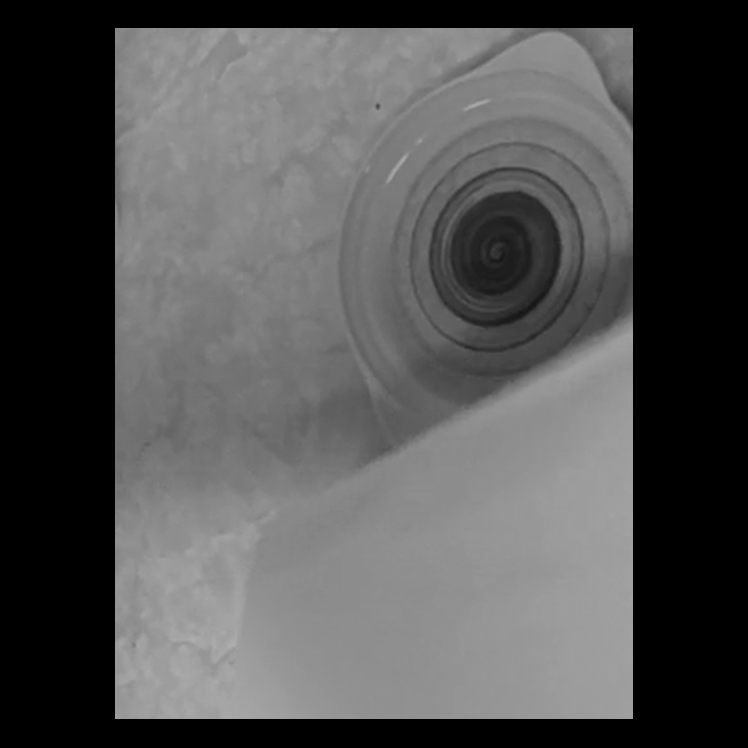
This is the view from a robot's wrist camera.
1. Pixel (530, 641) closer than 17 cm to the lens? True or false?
False
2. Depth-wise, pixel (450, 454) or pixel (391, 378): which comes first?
Pixel (450, 454)
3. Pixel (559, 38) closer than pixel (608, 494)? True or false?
False
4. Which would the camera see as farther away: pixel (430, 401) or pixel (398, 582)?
Pixel (430, 401)
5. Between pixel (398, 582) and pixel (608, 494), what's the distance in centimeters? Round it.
9 cm
